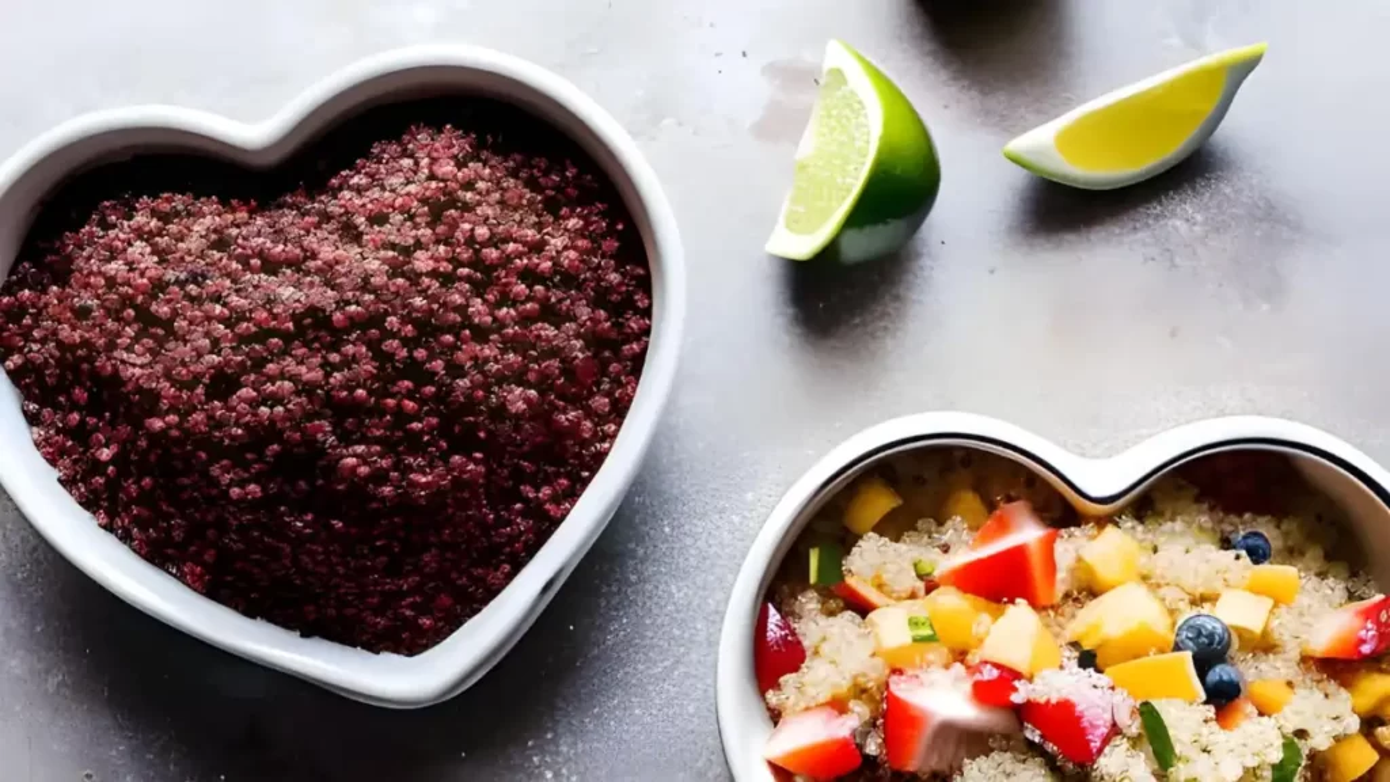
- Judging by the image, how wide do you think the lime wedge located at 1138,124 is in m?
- approx. 0.020 m
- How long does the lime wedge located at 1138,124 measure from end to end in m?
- approx. 0.056 m
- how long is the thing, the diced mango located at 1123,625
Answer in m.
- approx. 0.021 m
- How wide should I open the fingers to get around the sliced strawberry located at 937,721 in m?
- approx. 0.026 m
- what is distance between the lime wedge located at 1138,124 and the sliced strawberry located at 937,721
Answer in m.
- approx. 0.138 m
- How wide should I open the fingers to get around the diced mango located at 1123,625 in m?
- approx. 0.014 m
